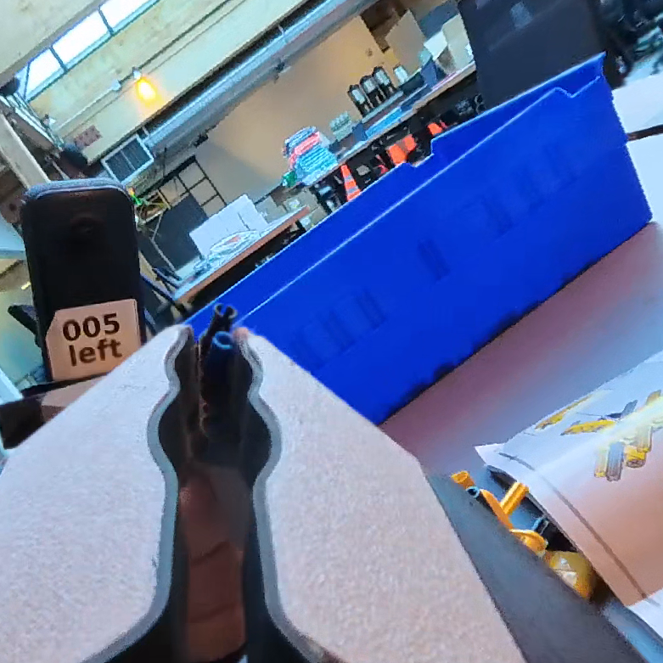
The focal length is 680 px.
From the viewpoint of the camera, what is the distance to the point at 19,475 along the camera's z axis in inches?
3.36

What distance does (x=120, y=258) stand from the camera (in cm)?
27.7

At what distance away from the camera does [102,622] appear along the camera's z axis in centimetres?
6.6

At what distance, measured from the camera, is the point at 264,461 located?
101 mm

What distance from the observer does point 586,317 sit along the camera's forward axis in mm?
392

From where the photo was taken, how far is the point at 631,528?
0.677 feet

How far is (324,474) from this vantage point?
0.093 metres

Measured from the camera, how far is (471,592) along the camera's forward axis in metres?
0.078

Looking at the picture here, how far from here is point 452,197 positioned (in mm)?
412
